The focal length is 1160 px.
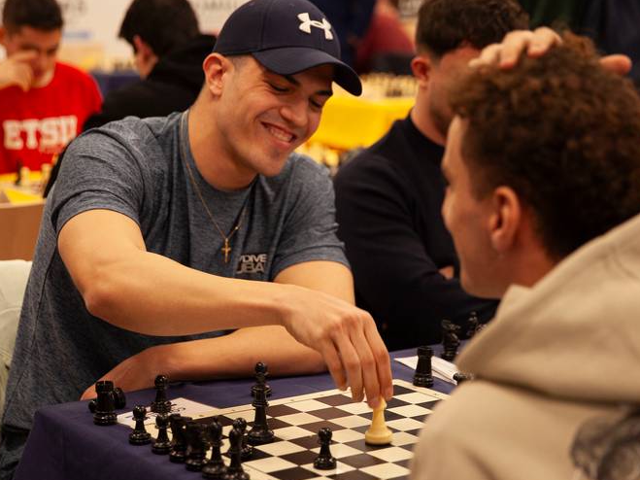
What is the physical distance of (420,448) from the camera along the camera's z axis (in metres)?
1.25

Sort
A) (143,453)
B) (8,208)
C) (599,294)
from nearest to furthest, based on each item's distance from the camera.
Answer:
1. (599,294)
2. (143,453)
3. (8,208)

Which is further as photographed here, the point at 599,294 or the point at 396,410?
the point at 396,410

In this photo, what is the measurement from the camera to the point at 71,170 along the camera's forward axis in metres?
2.33

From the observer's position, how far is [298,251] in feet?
8.50

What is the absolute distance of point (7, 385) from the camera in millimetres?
2429

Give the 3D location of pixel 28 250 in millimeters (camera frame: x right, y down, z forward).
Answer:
(-859, 30, 3429)

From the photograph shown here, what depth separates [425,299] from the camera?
3.01 metres

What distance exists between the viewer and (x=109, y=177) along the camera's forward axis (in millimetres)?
2320

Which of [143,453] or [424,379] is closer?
[143,453]

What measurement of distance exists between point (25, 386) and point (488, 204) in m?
1.32

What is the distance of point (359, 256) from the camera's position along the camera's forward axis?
3170 mm

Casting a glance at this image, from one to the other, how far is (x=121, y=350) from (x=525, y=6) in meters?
3.64

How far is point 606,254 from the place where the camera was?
1.25 meters

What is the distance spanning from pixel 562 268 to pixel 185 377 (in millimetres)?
1103

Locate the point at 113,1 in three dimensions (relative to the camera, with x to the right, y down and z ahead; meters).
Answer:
(-1.94, -2.24, 10.91)

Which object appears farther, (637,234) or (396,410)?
(396,410)

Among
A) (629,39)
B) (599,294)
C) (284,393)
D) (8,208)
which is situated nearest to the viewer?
(599,294)

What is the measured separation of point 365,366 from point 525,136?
0.68m

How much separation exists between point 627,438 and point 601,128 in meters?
0.34

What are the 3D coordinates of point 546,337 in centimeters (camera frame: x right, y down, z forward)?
(24, 10, 123)

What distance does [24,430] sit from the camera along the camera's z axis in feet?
7.74

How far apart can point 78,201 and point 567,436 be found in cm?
130
